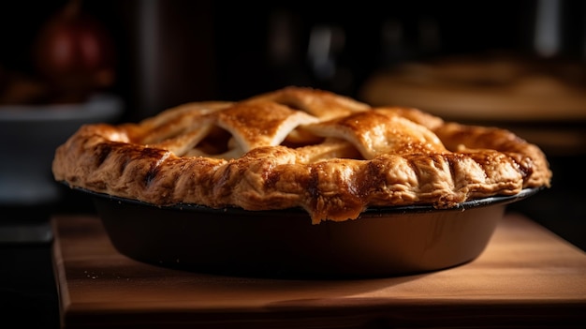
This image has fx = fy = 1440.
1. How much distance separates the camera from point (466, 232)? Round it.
29 inches.
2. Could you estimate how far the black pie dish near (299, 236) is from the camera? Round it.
28 inches.
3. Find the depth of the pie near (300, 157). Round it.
29 inches.
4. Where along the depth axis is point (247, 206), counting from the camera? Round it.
27 inches.
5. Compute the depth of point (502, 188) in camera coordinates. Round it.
28 inches.
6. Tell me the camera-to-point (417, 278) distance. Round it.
28 inches.
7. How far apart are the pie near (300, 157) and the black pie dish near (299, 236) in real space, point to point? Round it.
2 inches.
